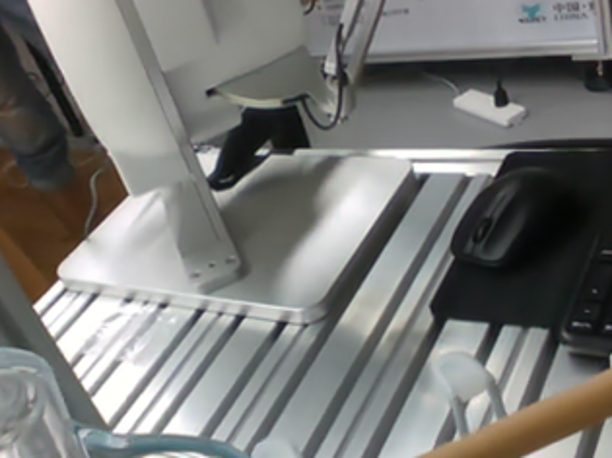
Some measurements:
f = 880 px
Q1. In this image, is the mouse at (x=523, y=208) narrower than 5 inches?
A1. yes

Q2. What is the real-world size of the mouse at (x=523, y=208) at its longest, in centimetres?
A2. 9.5

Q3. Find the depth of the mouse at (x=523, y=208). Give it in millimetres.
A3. 627

